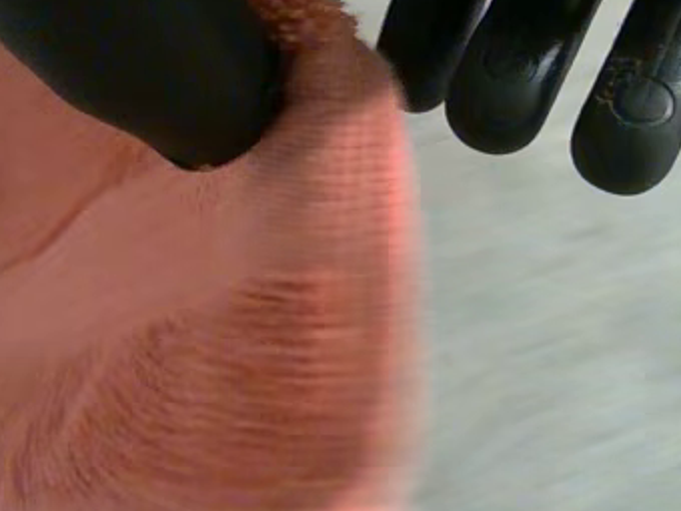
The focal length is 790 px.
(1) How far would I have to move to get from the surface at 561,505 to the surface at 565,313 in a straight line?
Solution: Roughly 139 millimeters
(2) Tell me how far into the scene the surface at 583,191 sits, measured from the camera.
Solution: Roughly 601 millimeters
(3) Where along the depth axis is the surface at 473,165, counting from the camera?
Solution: Roughly 588 millimeters
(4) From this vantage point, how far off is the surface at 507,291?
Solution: Roughly 588 millimeters
